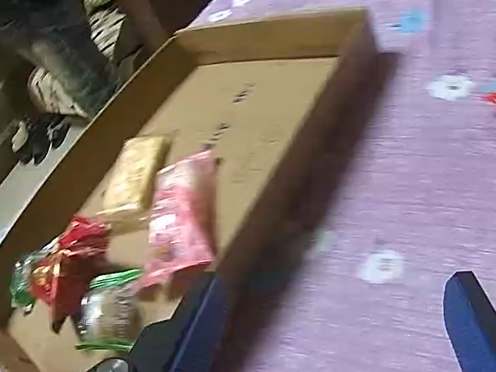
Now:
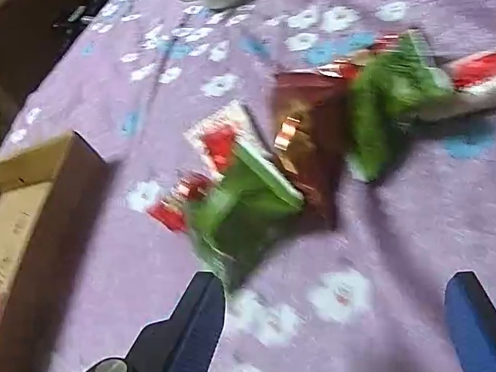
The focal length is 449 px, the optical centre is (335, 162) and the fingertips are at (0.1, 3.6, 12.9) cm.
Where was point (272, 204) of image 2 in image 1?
out of view
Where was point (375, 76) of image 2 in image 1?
out of view
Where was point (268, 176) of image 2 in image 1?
out of view
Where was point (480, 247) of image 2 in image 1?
out of view
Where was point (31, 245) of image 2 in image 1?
[315, 109]
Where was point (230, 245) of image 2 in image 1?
out of view
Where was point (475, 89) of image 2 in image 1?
out of view
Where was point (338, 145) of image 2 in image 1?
out of view
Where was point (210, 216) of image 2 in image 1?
out of view
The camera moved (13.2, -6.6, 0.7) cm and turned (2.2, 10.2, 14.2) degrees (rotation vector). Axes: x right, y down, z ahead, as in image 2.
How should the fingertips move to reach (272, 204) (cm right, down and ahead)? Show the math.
In image 1: out of view, so can't triangulate
Estimated depth ≈ 18.6 cm
Right of the camera = (x - centre x) · depth / focal length = (272 - 335) · 18.6 / 449 = -2.6 cm
Down from the camera = (y - centre y) · depth / focal length = (204 - 162) · 18.6 / 449 = 1.7 cm
From the fingertips = (right, down, depth) - fingertips = (-2.6, 1.7, 18.6) - (0.1, 3.6, 12.9) = (-2.7, -1.9, 5.7) cm
Between the fingers? no
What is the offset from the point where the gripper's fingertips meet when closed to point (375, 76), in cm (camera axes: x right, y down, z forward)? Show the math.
In image 1: out of view, so can't triangulate
Estimated depth ≈ 18.7 cm
Right of the camera = (x - centre x) · depth / focal length = (375 - 335) · 18.7 / 449 = 1.7 cm
Down from the camera = (y - centre y) · depth / focal length = (76 - 162) · 18.7 / 449 = -3.6 cm
From the fingertips = (right, down, depth) - fingertips = (1.7, -3.6, 18.7) - (0.1, 3.6, 12.9) = (1.6, -7.2, 5.8) cm
Between the fingers? no
